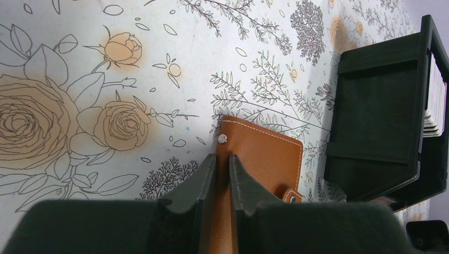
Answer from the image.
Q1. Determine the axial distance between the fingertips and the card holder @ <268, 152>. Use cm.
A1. Still 1.2 cm.

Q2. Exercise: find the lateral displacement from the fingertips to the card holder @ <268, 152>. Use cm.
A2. For the card holder @ <268, 152>: 3.4 cm to the right.

